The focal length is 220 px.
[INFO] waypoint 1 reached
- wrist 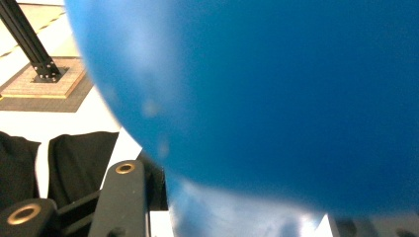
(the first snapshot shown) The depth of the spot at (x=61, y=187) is 0.9 feet.
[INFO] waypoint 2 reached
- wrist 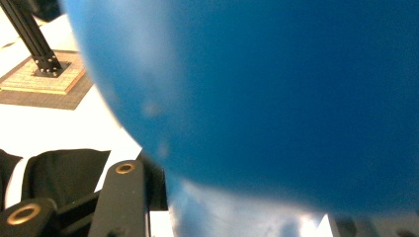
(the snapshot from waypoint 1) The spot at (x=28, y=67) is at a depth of 5.2 feet.
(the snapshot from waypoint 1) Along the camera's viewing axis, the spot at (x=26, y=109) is 4.2 feet out.
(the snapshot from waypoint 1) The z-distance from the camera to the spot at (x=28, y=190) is 0.9 feet.
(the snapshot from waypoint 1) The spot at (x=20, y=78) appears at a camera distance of 4.8 feet.
